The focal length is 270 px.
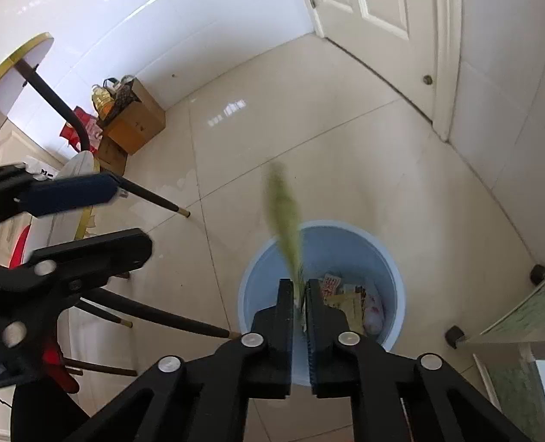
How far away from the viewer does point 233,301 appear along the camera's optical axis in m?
0.675

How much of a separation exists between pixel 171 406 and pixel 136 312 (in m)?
0.412

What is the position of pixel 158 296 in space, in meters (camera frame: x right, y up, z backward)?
(-0.372, -0.242, -0.782)

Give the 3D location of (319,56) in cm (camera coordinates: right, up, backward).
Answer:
(19.2, 72.2, -99.7)

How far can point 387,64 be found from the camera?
71.6 cm

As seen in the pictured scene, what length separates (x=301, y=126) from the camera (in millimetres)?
844

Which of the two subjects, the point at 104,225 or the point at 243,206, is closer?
the point at 243,206

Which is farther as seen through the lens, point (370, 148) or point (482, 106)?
point (370, 148)

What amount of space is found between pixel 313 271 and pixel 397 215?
0.255 meters

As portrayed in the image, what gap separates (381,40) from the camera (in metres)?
0.657

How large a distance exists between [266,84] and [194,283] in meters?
0.841

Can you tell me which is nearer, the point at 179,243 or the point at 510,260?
the point at 510,260

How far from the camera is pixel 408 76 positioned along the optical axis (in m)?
0.641

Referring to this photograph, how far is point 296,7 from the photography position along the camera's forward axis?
3.269ft

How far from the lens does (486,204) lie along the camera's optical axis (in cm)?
50.7

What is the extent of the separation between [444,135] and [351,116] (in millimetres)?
302

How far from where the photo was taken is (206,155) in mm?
967
